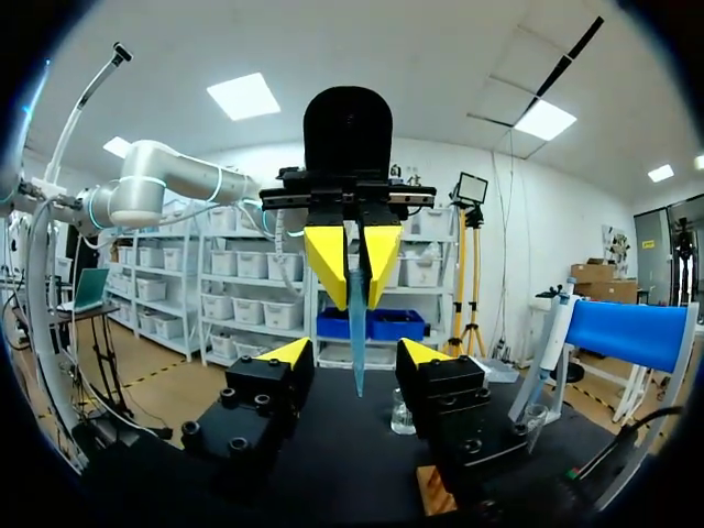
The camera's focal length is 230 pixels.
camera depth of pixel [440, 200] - 8 ft.
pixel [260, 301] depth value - 6 ft.
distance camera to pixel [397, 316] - 7 ft.
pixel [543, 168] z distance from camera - 8 ft.
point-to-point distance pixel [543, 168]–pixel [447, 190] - 6 ft.
